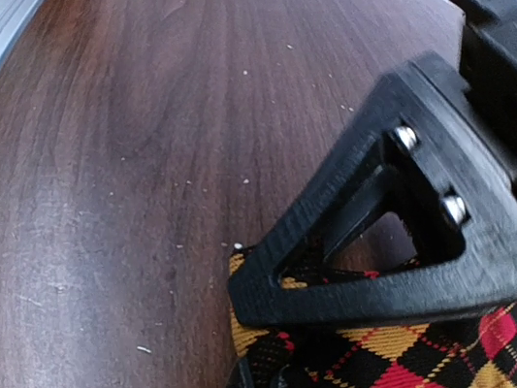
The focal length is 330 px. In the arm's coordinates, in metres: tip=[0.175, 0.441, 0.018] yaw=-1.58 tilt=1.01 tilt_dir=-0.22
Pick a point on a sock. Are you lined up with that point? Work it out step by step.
Sock: at (398, 375)
Going straight down, the gripper lands at: (255, 374)
Offset right in the image ≈ 0.052 m
Offset up in the image ≈ -0.005 m
Image right, in the arm's axes = (cos(yaw), sin(yaw)) = (cos(-1.58), sin(-1.58)) = (-0.009, -1.000)
Image up, in the arm's axes = (-sin(yaw), cos(yaw)) = (1.000, -0.009)
Move = offset right * image right + offset up * image up = 0.052 * (-0.009, -1.000) + (-0.005) * (1.000, -0.009) = (-0.005, -0.052) m
New position = tip + move = (0.175, 0.441) + (-0.005, -0.052) = (0.170, 0.389) m
Length of the move = sqrt((-0.005)^2 + (-0.052)^2) = 0.052 m
Lined up (within 0.02 m)? 0.052 >= 0.02, so no
